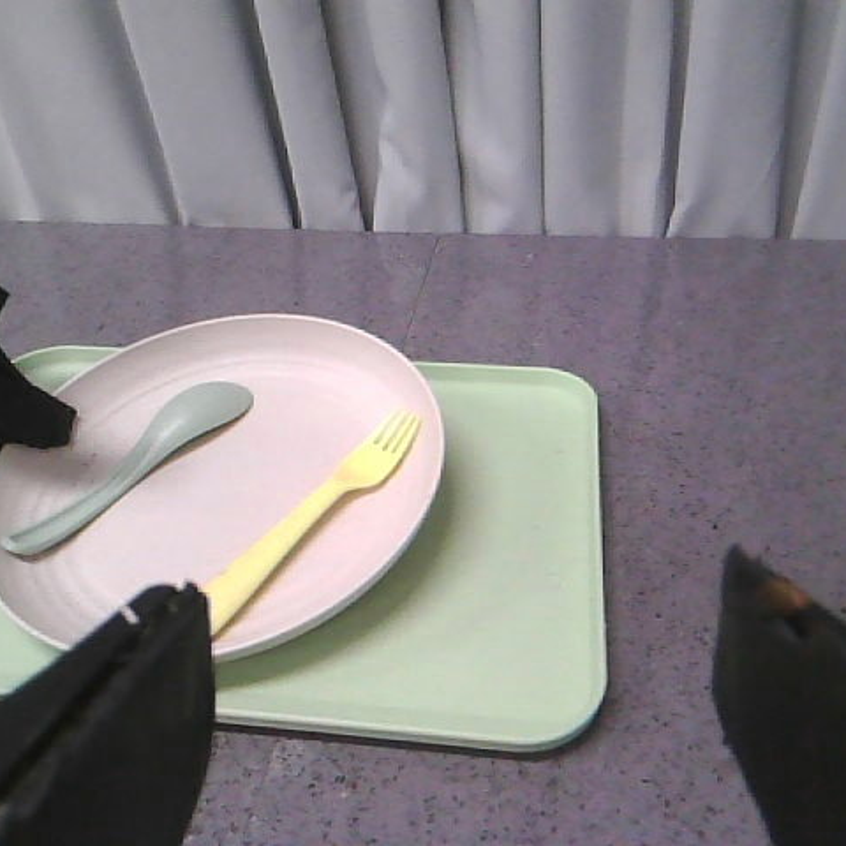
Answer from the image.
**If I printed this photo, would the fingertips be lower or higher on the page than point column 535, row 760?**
higher

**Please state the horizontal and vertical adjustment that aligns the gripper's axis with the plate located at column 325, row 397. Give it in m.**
0.073 metres left, 0.105 metres down

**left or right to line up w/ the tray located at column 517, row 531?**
right

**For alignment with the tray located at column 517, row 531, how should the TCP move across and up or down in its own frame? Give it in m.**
0.033 metres right, 0.138 metres down

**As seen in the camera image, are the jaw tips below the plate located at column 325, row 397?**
yes

